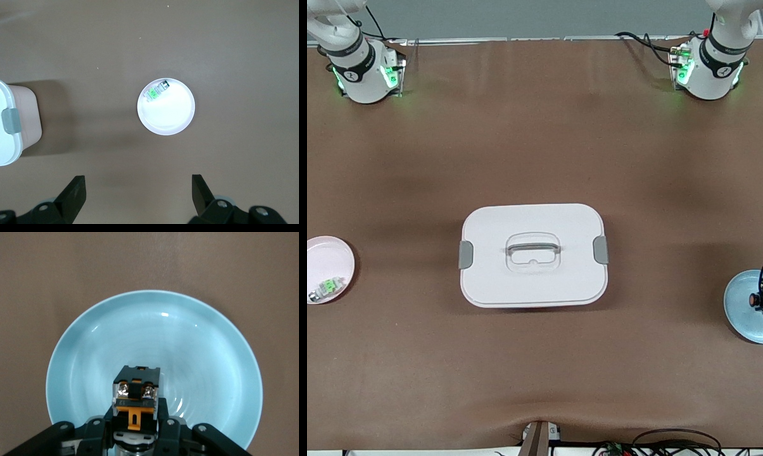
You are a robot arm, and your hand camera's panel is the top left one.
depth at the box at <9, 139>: 18.3 inches.
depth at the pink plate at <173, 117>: 23.5 inches.
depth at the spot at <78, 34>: 22.6 inches.
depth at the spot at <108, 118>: 23.9 inches.
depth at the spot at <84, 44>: 22.8 inches.
